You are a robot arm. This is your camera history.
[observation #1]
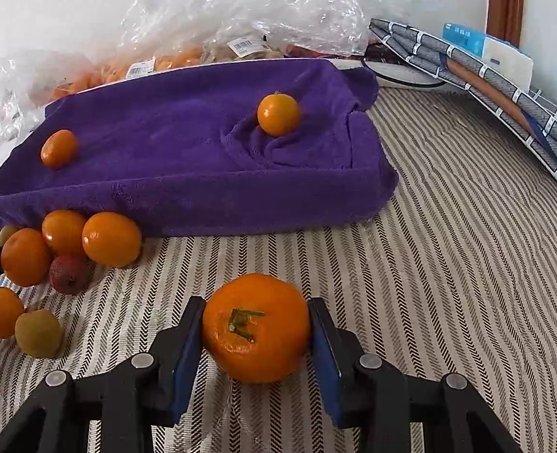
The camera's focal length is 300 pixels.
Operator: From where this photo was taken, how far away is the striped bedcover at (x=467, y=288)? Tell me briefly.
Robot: That's 5.3 inches.
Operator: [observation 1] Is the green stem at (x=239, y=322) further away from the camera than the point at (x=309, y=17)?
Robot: No.
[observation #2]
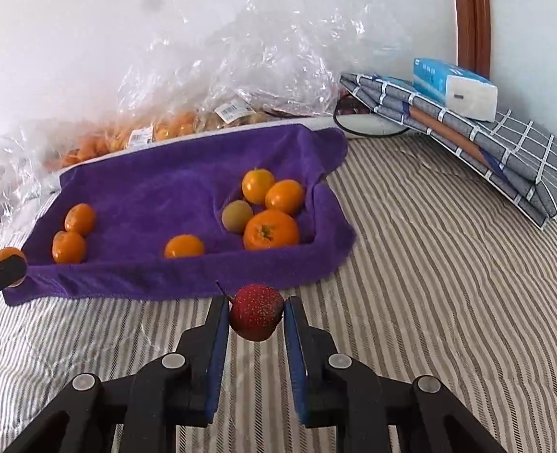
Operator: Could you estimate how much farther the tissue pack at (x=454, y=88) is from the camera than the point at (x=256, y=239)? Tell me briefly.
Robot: The tissue pack at (x=454, y=88) is 3.9 inches farther back.
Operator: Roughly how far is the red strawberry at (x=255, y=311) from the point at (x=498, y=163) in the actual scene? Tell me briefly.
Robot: Just about 11.2 inches.
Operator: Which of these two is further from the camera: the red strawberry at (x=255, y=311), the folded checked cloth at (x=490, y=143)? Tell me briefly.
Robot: It's the folded checked cloth.
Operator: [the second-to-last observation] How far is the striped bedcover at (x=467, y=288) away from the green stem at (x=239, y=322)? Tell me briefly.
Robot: I get 4.8 inches.
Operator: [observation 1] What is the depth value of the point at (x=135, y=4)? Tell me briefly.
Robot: 13.2 inches, roughly.
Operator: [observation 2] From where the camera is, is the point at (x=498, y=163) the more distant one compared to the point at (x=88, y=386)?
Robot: Yes.
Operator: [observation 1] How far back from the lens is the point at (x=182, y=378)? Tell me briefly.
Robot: About 2.8 inches from the camera.
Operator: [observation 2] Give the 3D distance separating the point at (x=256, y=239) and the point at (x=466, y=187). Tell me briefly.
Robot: Close to 9.4 inches.
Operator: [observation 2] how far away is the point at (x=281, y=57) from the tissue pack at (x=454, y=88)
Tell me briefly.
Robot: I get 9.6 inches.
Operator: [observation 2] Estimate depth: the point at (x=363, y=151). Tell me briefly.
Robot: Estimated at 13.8 inches.
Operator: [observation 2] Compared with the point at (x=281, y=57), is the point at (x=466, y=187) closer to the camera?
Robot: Yes.
